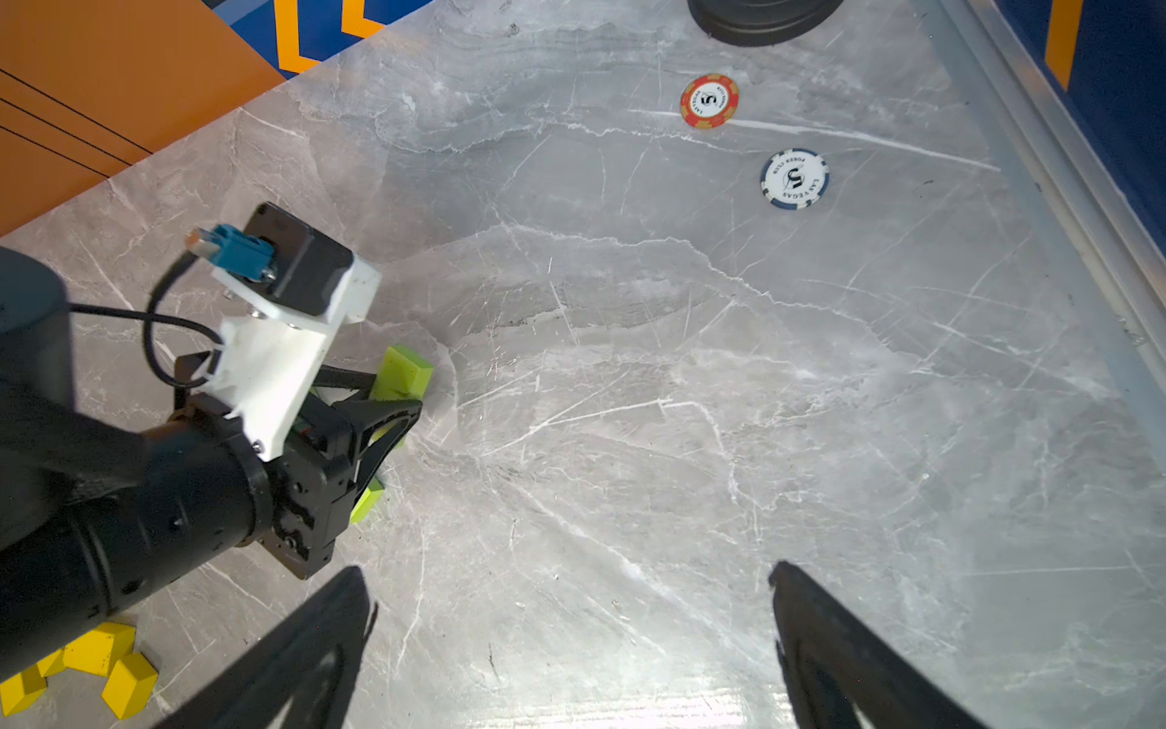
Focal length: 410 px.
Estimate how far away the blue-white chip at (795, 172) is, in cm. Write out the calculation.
True span ≈ 4.0 cm
Edge pixels: (791, 209), (798, 148)
Apparent span = sqrt((798 - 791)^2 + (209 - 148)^2) = 61 px
Depth = focal length * true span / apparent span = 410 * 4.0 / 61 = 26.9 cm
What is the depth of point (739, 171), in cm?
28.4
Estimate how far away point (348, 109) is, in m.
0.410
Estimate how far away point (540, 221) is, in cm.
32.1
